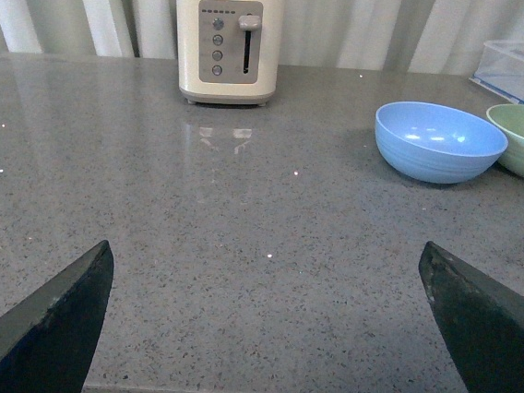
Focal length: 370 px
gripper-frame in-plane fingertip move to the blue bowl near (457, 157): 21.2 cm to the right, 9.0 cm down.
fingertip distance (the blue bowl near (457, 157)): 33.0 cm.
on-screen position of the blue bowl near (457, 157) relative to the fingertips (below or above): Above.
